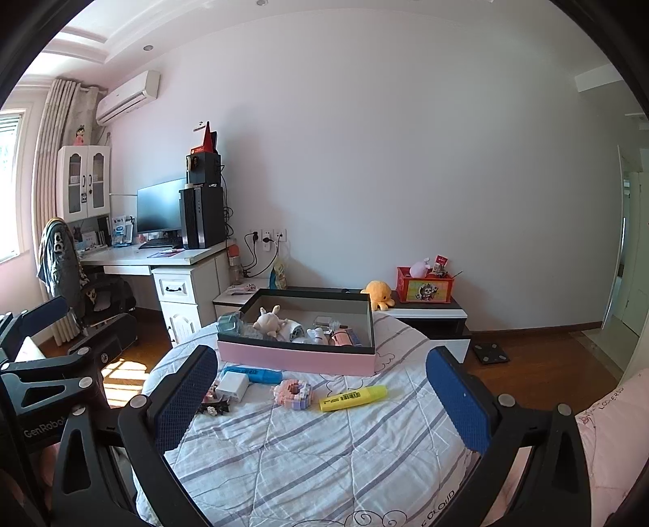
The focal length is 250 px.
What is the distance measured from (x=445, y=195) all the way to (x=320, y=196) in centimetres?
82.7

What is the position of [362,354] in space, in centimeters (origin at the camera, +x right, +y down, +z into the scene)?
(7.0, 12.6, 39.1)

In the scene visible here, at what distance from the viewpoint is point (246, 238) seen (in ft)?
5.407

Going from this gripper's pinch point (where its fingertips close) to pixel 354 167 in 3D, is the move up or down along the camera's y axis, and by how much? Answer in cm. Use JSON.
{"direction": "up", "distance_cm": 72.8}

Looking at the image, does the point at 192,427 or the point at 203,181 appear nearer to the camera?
the point at 192,427

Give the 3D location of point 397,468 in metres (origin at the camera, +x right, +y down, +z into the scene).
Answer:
(0.091, 0.224, 0.220)

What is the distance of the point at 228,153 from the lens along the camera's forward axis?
1506 millimetres

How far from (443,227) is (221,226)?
1.458 meters

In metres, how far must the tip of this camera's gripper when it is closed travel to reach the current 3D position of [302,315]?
0.484

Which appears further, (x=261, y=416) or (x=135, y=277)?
(x=135, y=277)

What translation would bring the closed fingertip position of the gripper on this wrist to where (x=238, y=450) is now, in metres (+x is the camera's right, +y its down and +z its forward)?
(-0.103, 0.181, 0.119)

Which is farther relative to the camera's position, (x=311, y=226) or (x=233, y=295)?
(x=311, y=226)

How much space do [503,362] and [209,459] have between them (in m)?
1.858

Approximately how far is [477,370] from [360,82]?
205.5cm

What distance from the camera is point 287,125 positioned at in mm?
1418

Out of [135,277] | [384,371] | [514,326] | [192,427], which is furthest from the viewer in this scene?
[135,277]

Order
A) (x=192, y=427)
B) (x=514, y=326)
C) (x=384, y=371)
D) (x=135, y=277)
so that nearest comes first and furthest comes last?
(x=192, y=427)
(x=384, y=371)
(x=514, y=326)
(x=135, y=277)

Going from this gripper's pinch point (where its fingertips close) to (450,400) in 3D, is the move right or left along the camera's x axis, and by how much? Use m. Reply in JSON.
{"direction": "right", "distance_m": 0.050}

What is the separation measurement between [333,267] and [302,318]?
107.3 cm

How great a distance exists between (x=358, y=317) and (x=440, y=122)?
1.502m

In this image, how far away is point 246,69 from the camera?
4.277 ft

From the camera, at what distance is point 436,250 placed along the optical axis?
153.5 centimetres

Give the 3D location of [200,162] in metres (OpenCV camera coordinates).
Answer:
(-0.718, -0.693, 1.269)

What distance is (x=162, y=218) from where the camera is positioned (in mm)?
1531

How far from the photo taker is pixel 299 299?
0.630 metres

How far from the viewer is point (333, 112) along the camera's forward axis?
4.473 feet

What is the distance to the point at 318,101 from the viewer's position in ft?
4.421
